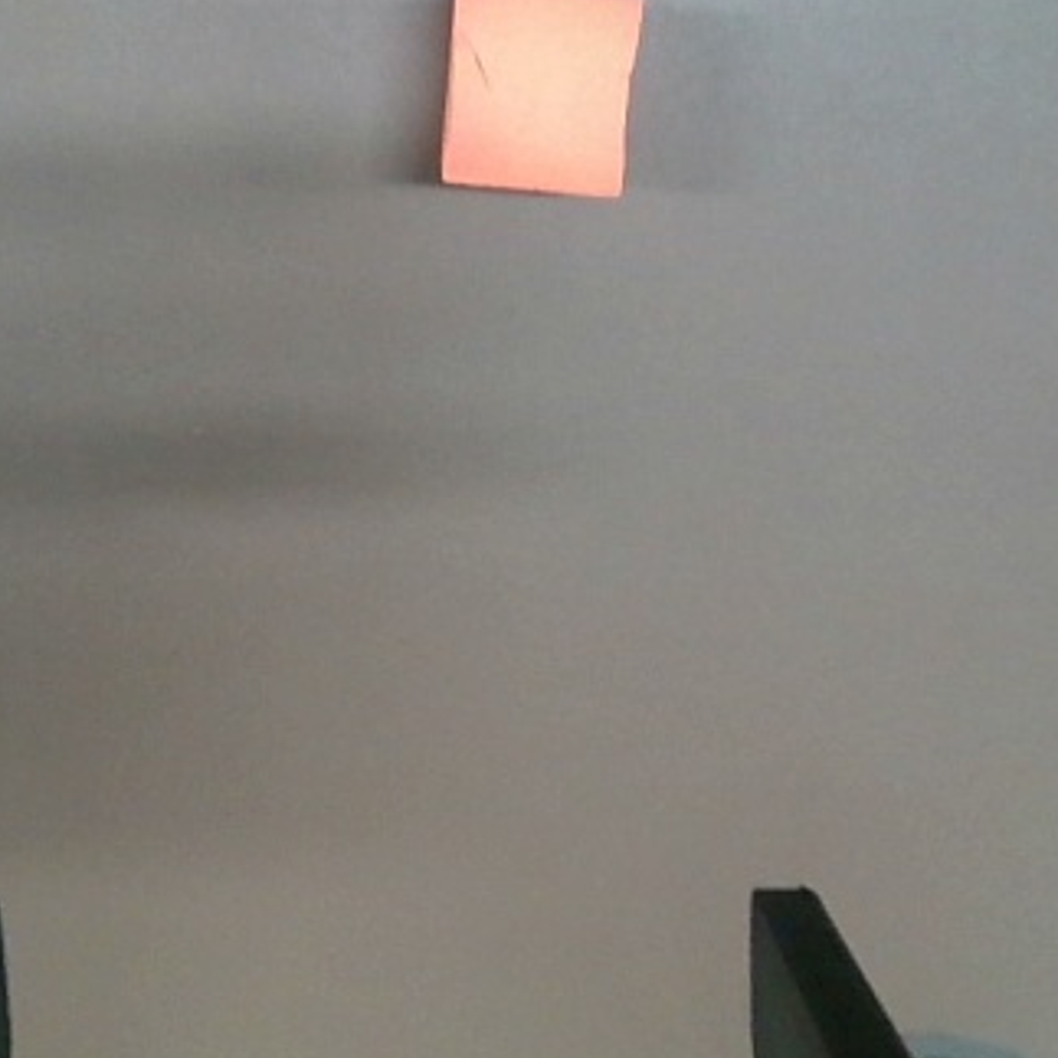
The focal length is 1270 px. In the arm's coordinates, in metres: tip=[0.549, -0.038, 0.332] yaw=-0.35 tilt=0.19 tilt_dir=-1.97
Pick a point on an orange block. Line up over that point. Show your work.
Orange block: at (542, 86)
Where the gripper would land: (433, 343)
Gap right in the picture ≈ 0.038 m
Gap up in the picture ≈ 0.096 m
Picture right, in the arm's axes = (cos(yaw), sin(yaw)) = (cos(-0.35), sin(-0.35)) = (0.939, -0.343)
Picture up, in the arm's axes = (-sin(yaw), cos(yaw)) = (0.343, 0.939)
Move = gap right × picture right + gap up × picture up = 0.038 × (0.939, -0.343) + 0.096 × (0.343, 0.939) = (0.069, 0.077) m
Target = tip + move = (0.549, -0.038) + (0.069, 0.077) = (0.618, 0.039) m
Distance to move = √(0.069² + 0.077²) = 0.103 m
Lined up before moving (within 0.02 m)? 0.103 ≥ 0.02, so no
